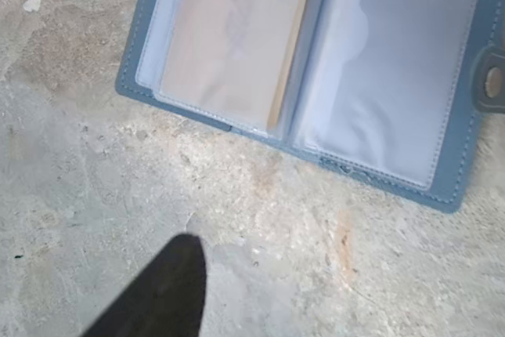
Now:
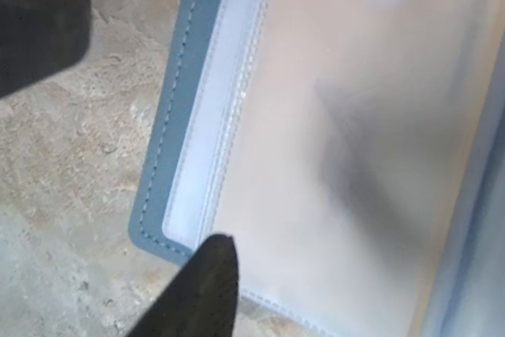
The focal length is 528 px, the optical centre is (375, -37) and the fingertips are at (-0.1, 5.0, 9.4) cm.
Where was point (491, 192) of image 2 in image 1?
[317, 34]
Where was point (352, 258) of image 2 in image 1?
[241, 78]
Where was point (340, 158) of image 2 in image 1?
[235, 21]
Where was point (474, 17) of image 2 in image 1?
out of view
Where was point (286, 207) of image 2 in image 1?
[206, 53]
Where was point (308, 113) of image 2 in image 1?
out of view
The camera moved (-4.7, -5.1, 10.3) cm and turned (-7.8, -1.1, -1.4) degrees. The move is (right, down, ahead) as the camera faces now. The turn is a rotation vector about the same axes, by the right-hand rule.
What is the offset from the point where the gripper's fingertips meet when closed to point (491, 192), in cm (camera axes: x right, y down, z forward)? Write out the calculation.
Match in image 1: (317, 34)
Lens distortion: small
Without the rotation = (317, 34) rotated by (7.8, 1.1, 1.4) degrees = (327, -40)
Shift in y = -40 - 192 = -232 px
Pixels from centre = -40 - (-37) = -3 px
Depth = (focal length * move down - pixels from centre * move ahead) / shift = (528 * (-5.1) - (-3) * 10.3) / (-232) = (-2692.8 - (-30.9)) / (-232) = -2661.9 / (-232) = 11.5 cm
Right of the camera ≈ 2.5 cm
Down from the camera ≈ 4.6 cm
Offset = (right, down, depth) - fingertips = (2.5, 4.6, 11.5) - (-0.1, 5.0, 9.4) = (2.6, -0.4, 2.1) cm
Between the fingers? no
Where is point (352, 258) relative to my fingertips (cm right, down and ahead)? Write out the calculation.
Match in image 1: (241, 78)
Lens distortion: small
Without the rotation = (241, 78) rotated by (7.8, 1.1, 1.4) degrees = (252, 1)
Shift in y = 1 - 258 = -257 px
Pixels from centre = 1 - (-37) = 38 px
Depth = (focal length * move down - pixels from centre * move ahead) / shift = (528 * (-5.1) - 38 * 10.3) / (-257) = (-2692.8 - 391.4) / (-257) = -3084.2 / (-257) = 12.0 cm
Right of the camera ≈ -0.5 cm
Down from the camera ≈ 6.2 cm
Offset = (right, down, depth) - fingertips = (-0.5, 6.2, 12.0) - (-0.1, 5.0, 9.4) = (-0.4, 1.2, 2.6) cm
Between the fingers? no
